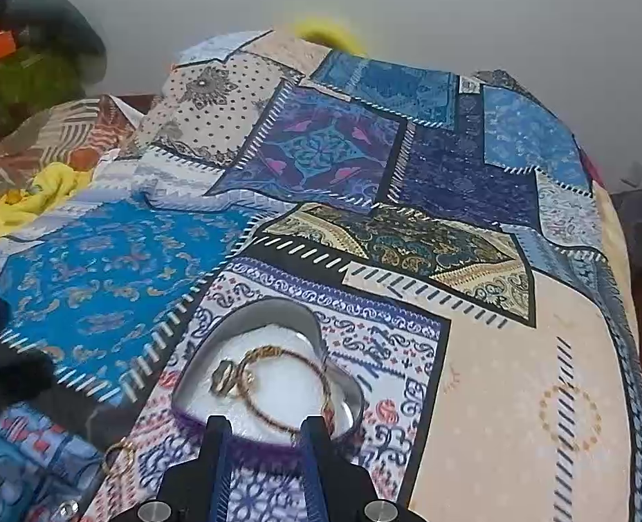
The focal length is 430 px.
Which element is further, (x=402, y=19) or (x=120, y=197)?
(x=402, y=19)

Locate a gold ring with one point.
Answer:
(223, 374)

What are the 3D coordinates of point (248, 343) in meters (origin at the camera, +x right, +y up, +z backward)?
(-0.043, -0.049, -0.247)

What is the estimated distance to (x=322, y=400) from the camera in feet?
0.740

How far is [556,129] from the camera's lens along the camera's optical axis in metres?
0.649

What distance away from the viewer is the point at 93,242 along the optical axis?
0.340 meters

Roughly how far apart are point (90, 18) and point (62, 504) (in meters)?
1.834

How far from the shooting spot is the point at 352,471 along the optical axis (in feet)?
0.295

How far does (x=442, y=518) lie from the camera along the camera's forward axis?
194mm

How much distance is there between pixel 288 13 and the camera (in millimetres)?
1295

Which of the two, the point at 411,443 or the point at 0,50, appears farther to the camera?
the point at 0,50

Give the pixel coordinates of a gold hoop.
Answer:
[119, 457]

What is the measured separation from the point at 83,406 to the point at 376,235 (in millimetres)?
264

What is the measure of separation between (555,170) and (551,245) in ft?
0.603

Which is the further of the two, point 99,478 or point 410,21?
point 410,21

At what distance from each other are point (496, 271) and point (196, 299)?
250 millimetres

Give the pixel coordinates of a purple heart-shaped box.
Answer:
(272, 380)

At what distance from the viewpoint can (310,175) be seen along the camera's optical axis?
0.536 m

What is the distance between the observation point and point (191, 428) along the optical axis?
198 millimetres

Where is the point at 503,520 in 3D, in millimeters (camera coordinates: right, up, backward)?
(109, -139, -193)
